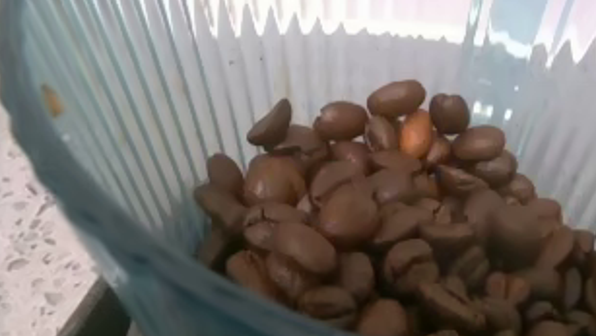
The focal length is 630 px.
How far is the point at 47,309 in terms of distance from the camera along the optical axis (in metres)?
0.158

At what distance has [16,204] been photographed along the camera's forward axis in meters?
0.181

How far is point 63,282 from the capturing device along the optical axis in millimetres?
163

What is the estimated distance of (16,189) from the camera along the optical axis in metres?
0.185

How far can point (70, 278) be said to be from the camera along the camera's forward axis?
0.164 metres

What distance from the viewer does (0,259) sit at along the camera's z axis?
168 millimetres

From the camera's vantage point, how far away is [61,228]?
0.573 feet

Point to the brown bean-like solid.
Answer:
(406, 230)

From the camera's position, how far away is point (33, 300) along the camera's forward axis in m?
0.160
